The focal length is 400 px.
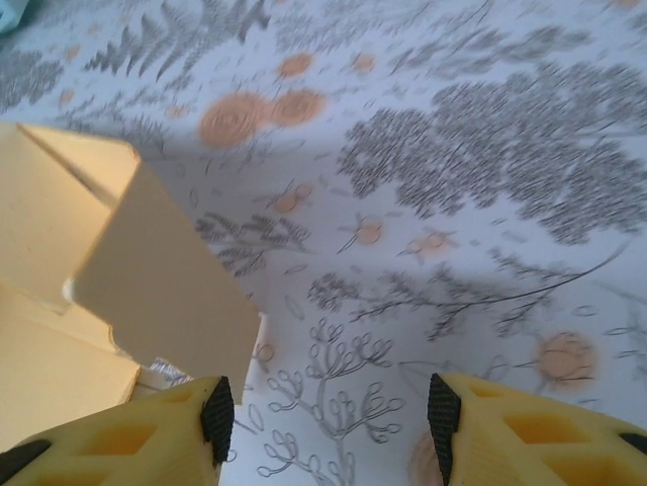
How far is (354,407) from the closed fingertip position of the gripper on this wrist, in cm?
6.7

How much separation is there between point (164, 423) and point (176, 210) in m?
0.060

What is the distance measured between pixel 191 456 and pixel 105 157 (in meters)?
0.078

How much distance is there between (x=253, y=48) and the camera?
0.273 m

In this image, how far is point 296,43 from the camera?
26.5 centimetres

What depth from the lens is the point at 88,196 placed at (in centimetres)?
12.1

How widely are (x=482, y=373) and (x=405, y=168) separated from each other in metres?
0.102

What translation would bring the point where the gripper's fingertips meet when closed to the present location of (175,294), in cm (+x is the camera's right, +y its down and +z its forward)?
(-4.5, -2.1, 2.0)

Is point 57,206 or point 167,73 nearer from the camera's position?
point 57,206

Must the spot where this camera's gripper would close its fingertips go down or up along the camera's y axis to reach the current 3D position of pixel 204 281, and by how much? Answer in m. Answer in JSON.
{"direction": "up", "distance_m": 0.023}

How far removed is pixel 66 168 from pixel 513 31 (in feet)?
0.774

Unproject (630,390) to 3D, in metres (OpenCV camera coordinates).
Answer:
(0.105, 0.051, 0.135)

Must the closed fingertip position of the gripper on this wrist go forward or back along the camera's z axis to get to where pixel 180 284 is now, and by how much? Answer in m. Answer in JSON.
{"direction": "forward", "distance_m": 0.022}

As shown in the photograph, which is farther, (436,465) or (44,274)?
(436,465)

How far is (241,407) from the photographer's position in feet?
0.533

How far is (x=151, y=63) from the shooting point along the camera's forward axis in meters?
0.294

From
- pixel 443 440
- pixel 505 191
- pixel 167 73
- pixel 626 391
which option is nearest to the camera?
pixel 443 440

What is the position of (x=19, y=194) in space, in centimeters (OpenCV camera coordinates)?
(-8.6, -1.3, 10.9)

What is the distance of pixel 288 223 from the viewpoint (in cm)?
19.9

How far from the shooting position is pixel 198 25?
11.90 inches

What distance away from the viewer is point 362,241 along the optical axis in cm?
18.5

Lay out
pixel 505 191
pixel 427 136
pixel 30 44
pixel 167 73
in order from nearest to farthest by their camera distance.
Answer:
pixel 505 191, pixel 427 136, pixel 167 73, pixel 30 44

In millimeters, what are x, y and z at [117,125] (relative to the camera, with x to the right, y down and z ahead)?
(-143, -81, 268)

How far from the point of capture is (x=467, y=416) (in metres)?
0.072

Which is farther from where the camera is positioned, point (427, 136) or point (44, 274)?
point (427, 136)

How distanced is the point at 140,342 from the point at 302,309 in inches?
3.34

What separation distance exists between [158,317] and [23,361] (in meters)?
0.141
